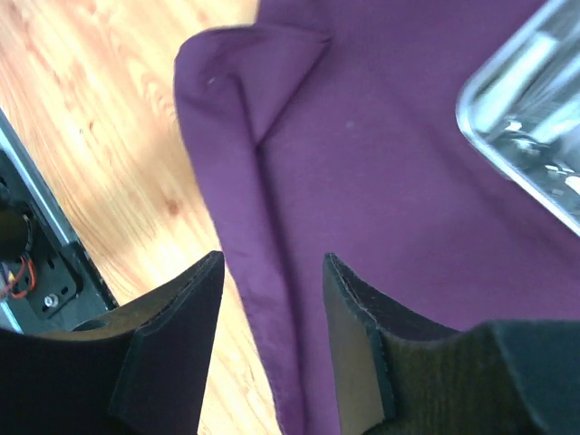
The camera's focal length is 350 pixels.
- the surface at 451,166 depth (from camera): 27 cm
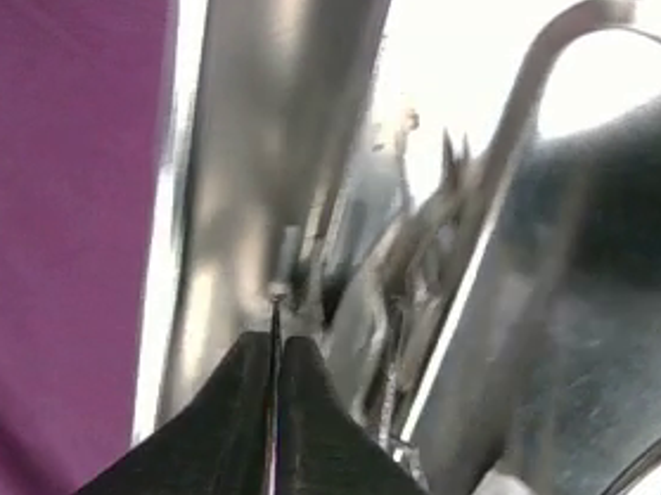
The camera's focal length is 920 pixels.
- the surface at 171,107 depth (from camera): 12 cm
